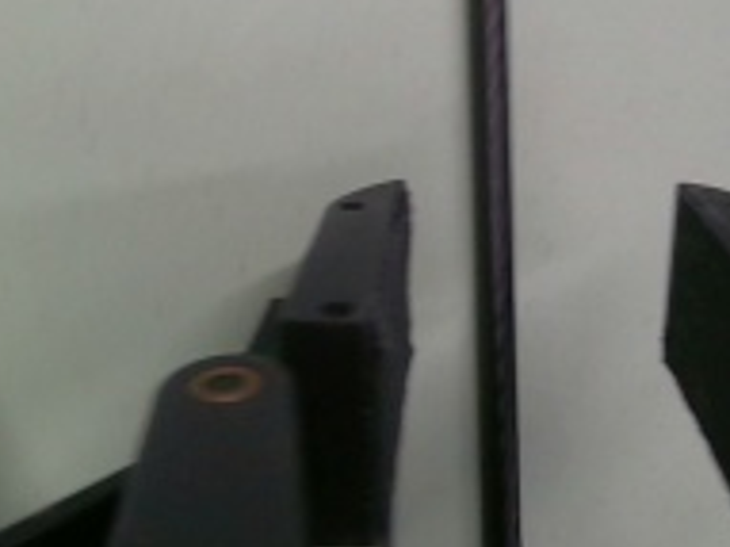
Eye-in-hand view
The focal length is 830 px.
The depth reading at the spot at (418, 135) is 12 centimetres.
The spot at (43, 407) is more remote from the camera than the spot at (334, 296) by 2 centimetres.
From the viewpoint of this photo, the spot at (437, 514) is 11 centimetres away.
